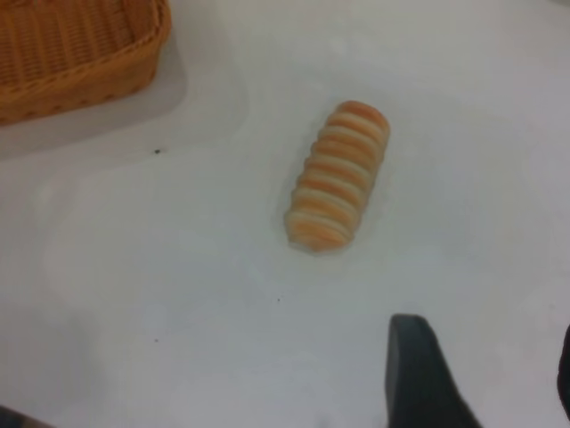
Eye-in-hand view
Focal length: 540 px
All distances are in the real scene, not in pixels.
So how far is the point at [56, 218] from the point at [372, 119]?
28.8 cm.
What's the camera's distance to the point at [372, 119]?
47.9 cm.
Let me check the distance from the point at [101, 111] to the point at [503, 302].
39.8 cm.
